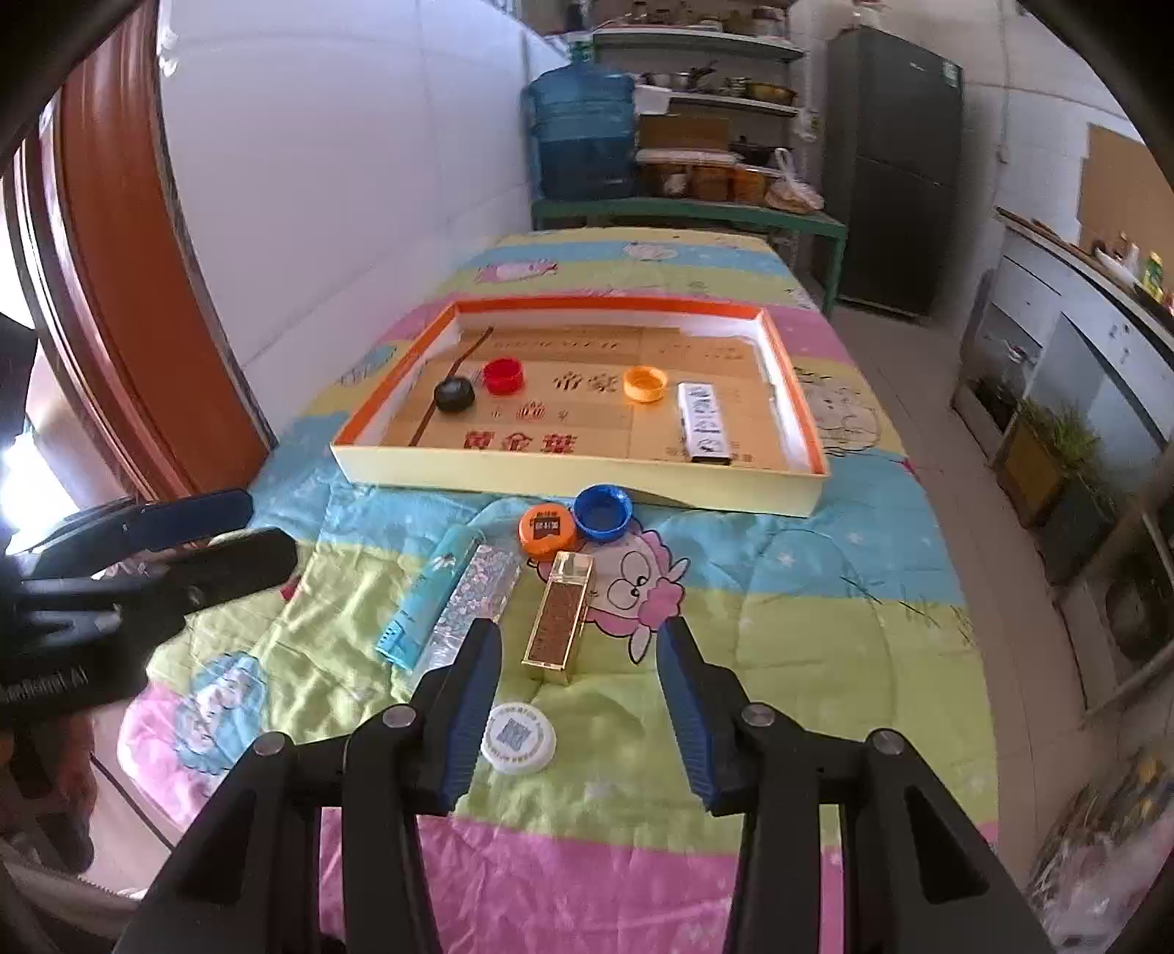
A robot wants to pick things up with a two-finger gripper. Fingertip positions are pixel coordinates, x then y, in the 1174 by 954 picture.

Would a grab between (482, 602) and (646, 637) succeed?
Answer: No

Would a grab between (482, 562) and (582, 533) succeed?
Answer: No

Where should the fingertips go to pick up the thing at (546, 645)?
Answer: [[522, 613], [609, 629]]

